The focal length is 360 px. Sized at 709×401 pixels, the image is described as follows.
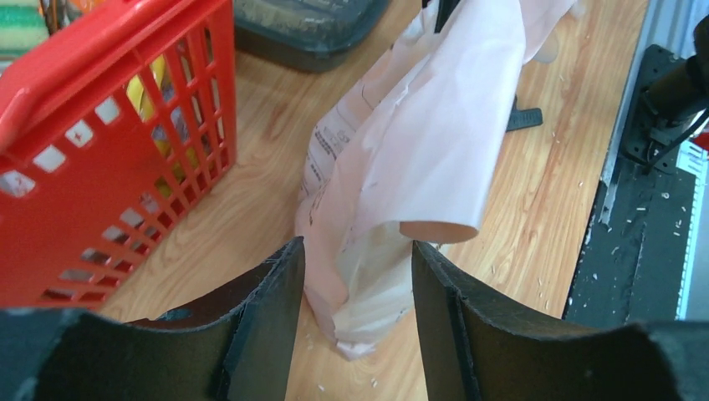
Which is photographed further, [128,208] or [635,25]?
[635,25]

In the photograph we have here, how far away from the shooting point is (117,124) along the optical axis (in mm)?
171

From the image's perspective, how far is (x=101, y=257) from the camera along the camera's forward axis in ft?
0.839

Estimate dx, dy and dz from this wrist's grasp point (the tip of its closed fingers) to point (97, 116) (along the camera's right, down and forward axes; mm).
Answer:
(-114, -56, 8)

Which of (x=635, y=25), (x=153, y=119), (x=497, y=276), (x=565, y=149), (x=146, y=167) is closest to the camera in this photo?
(x=153, y=119)

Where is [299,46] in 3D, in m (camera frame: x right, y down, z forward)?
(-0.059, -0.152, 0.347)

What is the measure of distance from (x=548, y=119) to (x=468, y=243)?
0.204 metres

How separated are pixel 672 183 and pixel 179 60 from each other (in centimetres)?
55.0

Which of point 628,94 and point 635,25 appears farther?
point 635,25

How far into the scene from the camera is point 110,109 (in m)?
0.173

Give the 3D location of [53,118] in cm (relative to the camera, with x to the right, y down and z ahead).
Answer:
(-10.7, -3.0, 12.4)

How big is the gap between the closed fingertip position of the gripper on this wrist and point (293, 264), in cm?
3.6

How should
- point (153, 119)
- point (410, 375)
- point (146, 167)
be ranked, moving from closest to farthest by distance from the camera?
point (153, 119), point (146, 167), point (410, 375)

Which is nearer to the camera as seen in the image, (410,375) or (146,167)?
(146,167)

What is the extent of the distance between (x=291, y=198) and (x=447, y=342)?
29.6 centimetres

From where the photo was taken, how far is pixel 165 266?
0.329 metres

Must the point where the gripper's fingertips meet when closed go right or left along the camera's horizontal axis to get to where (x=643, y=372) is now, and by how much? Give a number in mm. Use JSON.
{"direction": "right", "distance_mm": 28}

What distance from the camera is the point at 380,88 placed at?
0.790 feet

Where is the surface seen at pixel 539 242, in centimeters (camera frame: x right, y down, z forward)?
(19.7, 4.3, 39.7)

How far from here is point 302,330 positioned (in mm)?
331

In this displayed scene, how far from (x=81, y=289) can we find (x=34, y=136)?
176mm

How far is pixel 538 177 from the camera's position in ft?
1.387

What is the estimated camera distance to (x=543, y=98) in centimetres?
46.0

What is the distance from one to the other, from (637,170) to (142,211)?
1.764 feet

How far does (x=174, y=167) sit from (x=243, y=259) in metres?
0.117

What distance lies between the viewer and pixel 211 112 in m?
0.243

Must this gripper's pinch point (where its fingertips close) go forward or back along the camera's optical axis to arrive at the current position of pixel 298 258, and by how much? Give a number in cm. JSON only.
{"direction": "back", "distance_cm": 1.9}
